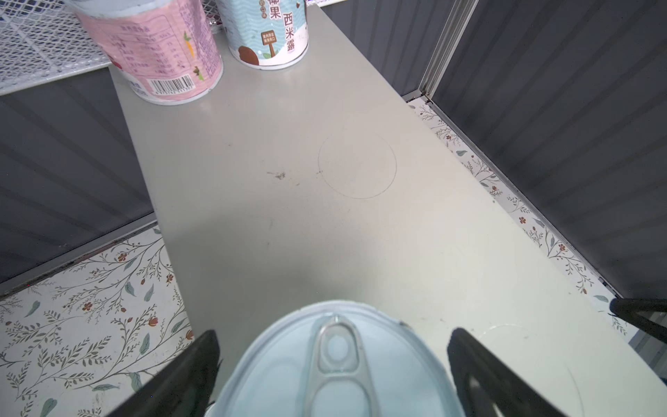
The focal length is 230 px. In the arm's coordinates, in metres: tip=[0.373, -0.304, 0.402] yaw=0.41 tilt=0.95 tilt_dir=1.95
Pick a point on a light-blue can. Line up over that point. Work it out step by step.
Light-blue can: at (267, 33)
Where the gripper would land: (328, 343)
Offset right in the picture: about -0.051 m
Offset up in the picture: about 0.205 m
Picture right, in the arm's axes = (cos(yaw), sin(yaw)) = (cos(0.41), sin(0.41)) = (0.917, 0.399)
Picture up, in the arm's axes = (-sin(yaw), cos(yaw)) = (-0.399, 0.917)
Move = offset right * picture right + offset up * picture up = -0.051 * (0.917, 0.399) + 0.205 * (-0.399, 0.917) = (-0.129, 0.168) m
Target = tip + move = (0.373, -0.304) + (-0.129, 0.168) = (0.244, -0.136) m
Distance to move = sqrt((-0.129)^2 + 0.168^2) = 0.212 m
Lined up before moving (within 0.02 m)? 0.212 >= 0.02, so no
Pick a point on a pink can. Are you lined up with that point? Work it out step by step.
Pink can: at (158, 54)
Where the gripper would land: (328, 343)
Offset right in the picture: about -0.115 m
Offset up in the picture: about 0.159 m
Picture right, in the arm's axes = (cos(yaw), sin(yaw)) = (cos(0.41), sin(0.41)) = (0.917, 0.399)
Picture up, in the arm's axes = (-sin(yaw), cos(yaw)) = (-0.399, 0.917)
Move = offset right * picture right + offset up * picture up = -0.115 * (0.917, 0.399) + 0.159 * (-0.399, 0.917) = (-0.169, 0.100) m
Target = tip + move = (0.373, -0.304) + (-0.169, 0.100) = (0.204, -0.204) m
Distance to move = sqrt((-0.169)^2 + 0.100^2) = 0.196 m
Lined up (within 0.02 m)? 0.196 >= 0.02, so no
